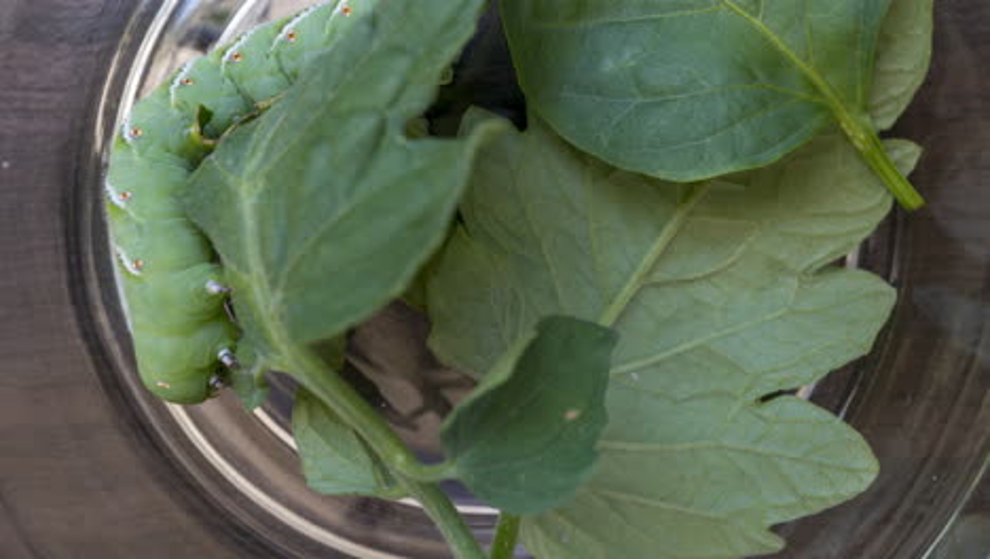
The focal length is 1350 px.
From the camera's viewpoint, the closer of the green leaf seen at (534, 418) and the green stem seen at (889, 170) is the green leaf.
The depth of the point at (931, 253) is 9.8 inches.
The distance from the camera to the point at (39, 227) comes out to 10.4 inches.
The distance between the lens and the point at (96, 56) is 10.3 inches.
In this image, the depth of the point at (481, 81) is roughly 9.4 inches.
